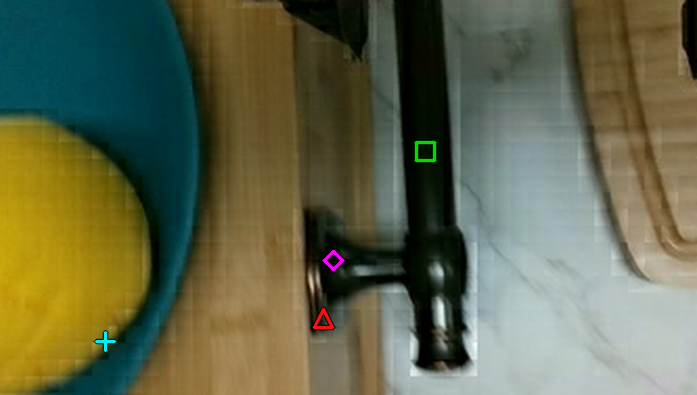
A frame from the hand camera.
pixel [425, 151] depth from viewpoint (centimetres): 26.5
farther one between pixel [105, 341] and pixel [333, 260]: pixel [333, 260]
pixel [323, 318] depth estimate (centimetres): 25.1
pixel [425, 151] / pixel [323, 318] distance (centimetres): 7.9
